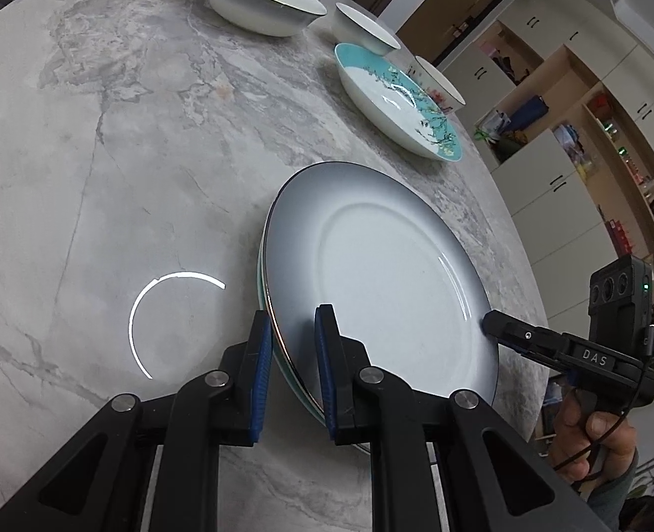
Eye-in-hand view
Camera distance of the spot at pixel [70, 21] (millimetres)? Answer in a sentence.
From the lens, the spot at pixel [70, 21] is about 138 mm away.
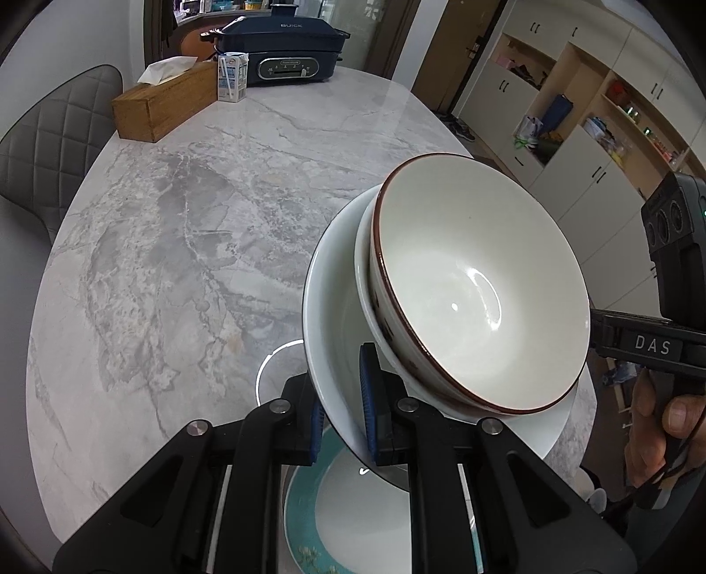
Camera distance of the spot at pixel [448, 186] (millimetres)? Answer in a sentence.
From the lens, the spot at pixel [448, 186] is about 120 mm away.
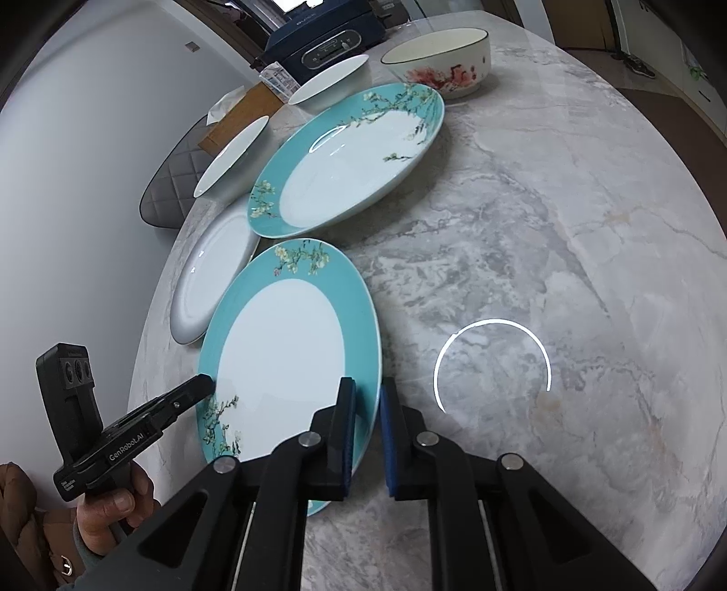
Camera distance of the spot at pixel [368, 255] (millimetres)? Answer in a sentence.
From the lens, the spot at pixel [368, 255] is about 181 mm away.
